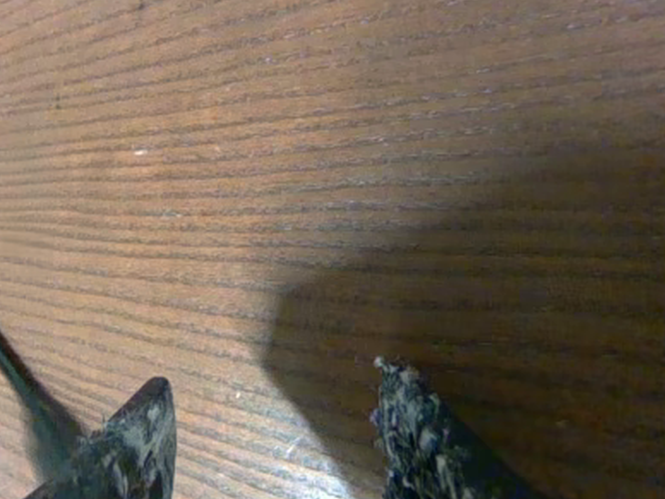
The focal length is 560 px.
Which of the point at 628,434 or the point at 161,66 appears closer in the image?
the point at 628,434

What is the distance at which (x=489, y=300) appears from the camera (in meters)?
0.093

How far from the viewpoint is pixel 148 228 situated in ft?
0.423

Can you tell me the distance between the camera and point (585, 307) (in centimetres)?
8.6

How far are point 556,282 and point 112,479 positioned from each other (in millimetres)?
68

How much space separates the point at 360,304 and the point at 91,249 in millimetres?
77

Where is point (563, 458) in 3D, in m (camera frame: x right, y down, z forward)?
(0.034, 0.031, 0.088)

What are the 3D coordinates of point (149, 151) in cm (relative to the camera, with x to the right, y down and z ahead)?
(-4.4, -2.3, 12.8)

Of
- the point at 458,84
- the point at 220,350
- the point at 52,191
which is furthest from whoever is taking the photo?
the point at 52,191

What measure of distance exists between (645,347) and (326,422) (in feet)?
0.178

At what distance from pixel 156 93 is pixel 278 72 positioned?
0.114 feet

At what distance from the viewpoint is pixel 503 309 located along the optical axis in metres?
0.092

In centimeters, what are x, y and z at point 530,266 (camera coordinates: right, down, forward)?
(3.0, 0.3, 9.0)

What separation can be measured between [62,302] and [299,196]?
80mm

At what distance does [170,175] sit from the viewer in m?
0.125

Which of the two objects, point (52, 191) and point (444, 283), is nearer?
point (444, 283)

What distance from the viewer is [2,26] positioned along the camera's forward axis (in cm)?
15.8

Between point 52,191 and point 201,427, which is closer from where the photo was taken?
point 201,427

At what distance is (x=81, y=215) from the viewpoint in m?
0.141

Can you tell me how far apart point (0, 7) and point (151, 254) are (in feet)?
0.333

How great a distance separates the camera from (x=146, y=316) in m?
0.130

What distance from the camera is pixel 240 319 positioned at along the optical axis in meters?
0.116

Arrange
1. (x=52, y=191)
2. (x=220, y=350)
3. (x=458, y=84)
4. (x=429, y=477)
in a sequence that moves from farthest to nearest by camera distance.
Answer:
(x=52, y=191) → (x=220, y=350) → (x=458, y=84) → (x=429, y=477)
